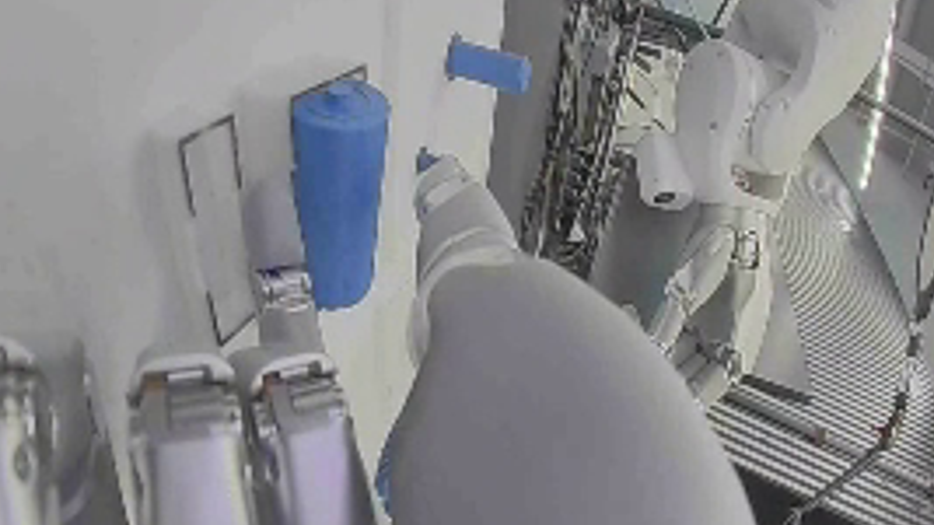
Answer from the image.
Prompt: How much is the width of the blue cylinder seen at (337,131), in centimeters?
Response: Approximately 2.7 cm.

